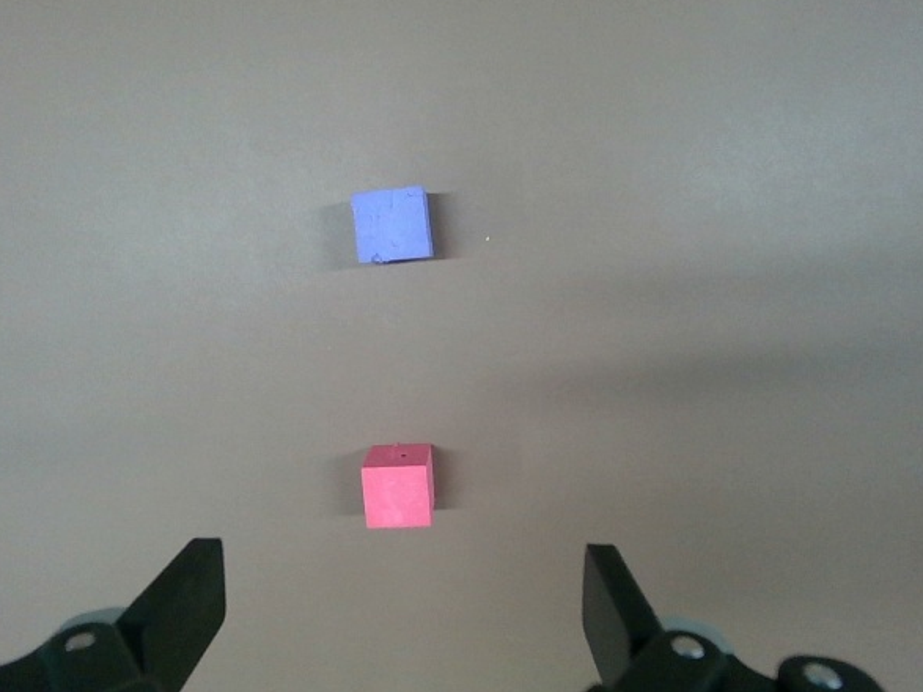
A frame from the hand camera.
Decreasing the gripper's distance from the purple block at (x=392, y=216) requires a lateral move to the left.
From the camera's view, the pinkish-red block at (x=398, y=489) is located, with respect to the hand, on the left.
Vertical direction in the photo, the purple block at (x=392, y=216) to the pinkish-red block at (x=398, y=489): down.
